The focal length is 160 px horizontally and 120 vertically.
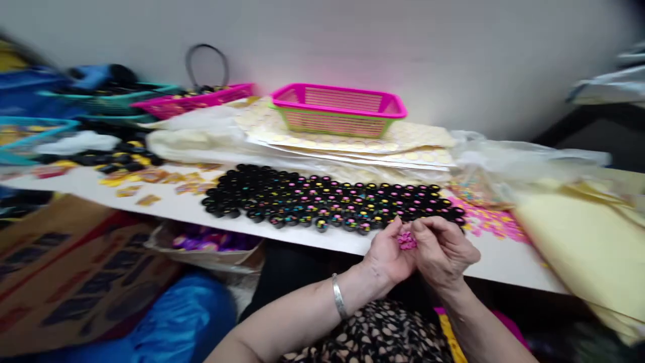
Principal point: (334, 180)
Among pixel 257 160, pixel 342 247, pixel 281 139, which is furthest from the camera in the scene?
pixel 257 160

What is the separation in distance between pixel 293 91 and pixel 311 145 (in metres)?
0.267

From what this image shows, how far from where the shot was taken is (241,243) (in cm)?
47.6

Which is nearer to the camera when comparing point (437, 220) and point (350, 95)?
point (437, 220)

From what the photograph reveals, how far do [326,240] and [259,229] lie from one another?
6.10 inches

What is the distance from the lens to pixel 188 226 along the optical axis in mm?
521

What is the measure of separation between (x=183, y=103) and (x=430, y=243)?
74.6 cm

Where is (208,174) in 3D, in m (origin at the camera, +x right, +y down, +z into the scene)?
(-0.396, -0.024, 0.507)

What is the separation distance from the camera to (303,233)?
0.353m

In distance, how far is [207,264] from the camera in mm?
434

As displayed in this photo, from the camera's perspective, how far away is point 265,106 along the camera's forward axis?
496 millimetres

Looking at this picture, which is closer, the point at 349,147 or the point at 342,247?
the point at 342,247

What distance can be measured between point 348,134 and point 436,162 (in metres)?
0.261

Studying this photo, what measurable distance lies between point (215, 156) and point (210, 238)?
0.335m

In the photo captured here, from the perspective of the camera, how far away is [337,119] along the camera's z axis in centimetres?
40.4

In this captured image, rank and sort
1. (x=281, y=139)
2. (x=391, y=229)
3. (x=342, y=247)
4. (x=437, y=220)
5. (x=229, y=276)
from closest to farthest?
(x=437, y=220), (x=391, y=229), (x=342, y=247), (x=281, y=139), (x=229, y=276)

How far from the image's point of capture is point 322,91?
538 millimetres

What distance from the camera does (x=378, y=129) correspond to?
424 mm

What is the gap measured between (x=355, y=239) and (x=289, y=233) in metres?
0.146

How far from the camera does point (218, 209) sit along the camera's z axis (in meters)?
0.367

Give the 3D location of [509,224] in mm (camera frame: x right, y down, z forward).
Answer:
(412, 139, 376)

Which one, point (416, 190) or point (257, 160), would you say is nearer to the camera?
point (416, 190)

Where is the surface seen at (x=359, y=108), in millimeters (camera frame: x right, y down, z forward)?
(89, -333, 561)
